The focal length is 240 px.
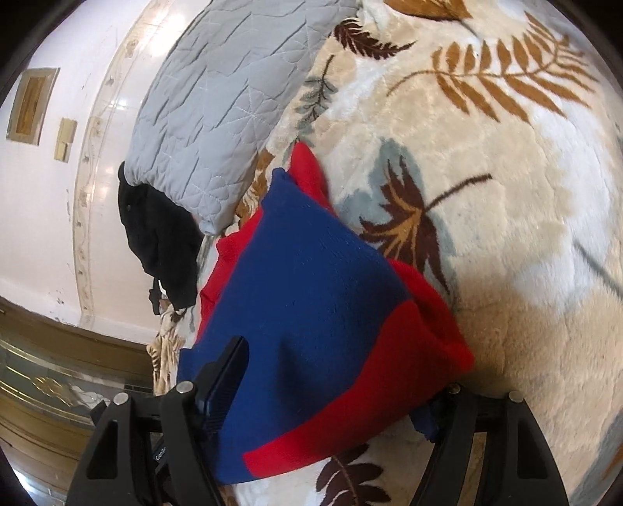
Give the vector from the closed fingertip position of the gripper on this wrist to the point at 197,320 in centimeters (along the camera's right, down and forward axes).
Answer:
(-24.0, 5.9, 31.2)

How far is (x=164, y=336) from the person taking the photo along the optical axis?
2.032ft

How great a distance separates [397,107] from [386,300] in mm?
139

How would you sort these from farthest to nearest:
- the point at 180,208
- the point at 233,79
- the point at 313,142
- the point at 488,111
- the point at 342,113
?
the point at 180,208 → the point at 233,79 → the point at 313,142 → the point at 342,113 → the point at 488,111

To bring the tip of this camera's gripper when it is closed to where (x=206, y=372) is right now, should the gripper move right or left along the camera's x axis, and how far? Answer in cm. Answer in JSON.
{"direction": "left", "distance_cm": 4.4}

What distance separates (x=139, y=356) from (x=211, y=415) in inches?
57.77

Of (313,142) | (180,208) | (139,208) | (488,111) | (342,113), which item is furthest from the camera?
(139,208)

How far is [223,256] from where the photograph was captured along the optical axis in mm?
301

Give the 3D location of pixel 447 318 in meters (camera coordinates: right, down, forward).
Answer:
(0.056, 0.019, 0.090)

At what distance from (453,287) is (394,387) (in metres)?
0.05

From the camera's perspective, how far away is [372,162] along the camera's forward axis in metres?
0.16

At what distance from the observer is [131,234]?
1.977 ft

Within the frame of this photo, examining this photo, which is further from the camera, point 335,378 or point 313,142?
point 313,142

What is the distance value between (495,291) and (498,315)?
0.01 m

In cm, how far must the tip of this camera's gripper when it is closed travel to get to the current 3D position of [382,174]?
11.5

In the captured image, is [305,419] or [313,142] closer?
[305,419]

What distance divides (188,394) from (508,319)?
4.87 inches

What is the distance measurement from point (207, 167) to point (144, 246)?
1.238 ft

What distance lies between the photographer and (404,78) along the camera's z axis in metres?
0.12

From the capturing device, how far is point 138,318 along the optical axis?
108.5 centimetres

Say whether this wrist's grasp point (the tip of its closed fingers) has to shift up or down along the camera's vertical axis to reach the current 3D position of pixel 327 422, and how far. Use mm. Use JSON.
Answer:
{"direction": "down", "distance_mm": 37}

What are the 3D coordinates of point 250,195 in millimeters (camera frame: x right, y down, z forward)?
(-95, -114, 328)

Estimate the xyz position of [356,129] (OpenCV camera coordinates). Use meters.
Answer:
(0.034, -0.122, 0.174)

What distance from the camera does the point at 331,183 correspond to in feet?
0.64

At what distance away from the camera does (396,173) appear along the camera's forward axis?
5.48 inches

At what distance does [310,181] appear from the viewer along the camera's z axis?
196 mm

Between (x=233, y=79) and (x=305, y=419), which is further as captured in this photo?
(x=233, y=79)
